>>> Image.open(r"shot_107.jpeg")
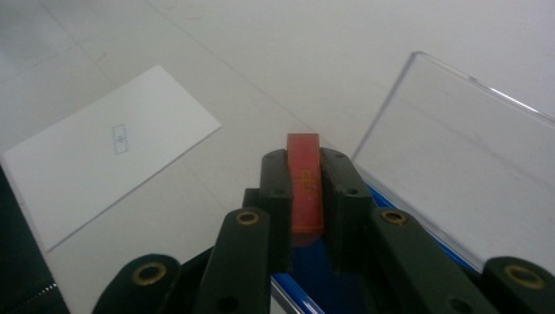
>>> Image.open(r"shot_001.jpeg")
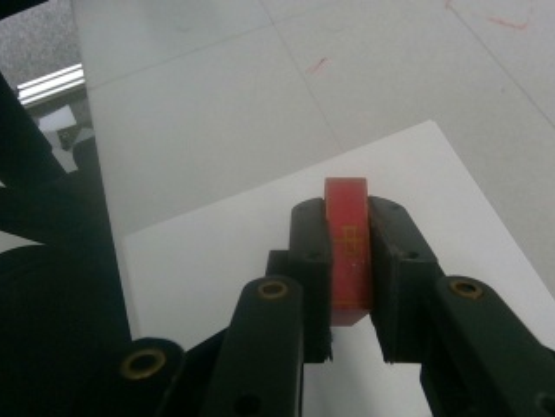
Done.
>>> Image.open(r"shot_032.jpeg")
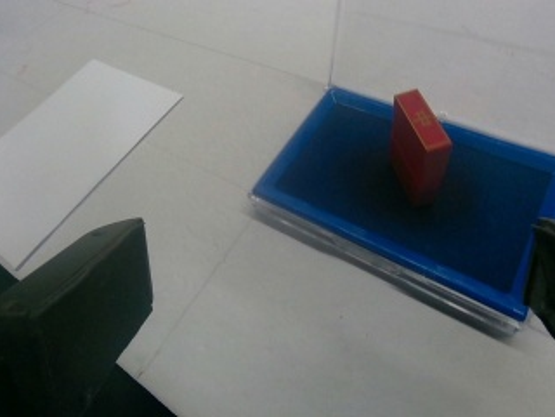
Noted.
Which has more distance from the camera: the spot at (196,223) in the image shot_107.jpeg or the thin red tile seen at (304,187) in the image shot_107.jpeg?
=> spot at (196,223) in the image shot_107.jpeg
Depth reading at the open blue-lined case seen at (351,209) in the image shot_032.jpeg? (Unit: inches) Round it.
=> 7
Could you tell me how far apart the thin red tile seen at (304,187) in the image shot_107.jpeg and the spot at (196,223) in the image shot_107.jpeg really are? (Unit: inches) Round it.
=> 5
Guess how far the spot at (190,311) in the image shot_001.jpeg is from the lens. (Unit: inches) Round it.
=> 6
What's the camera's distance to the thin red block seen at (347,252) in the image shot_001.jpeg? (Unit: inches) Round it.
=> 4
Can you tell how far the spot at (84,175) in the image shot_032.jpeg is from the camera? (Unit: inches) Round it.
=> 10
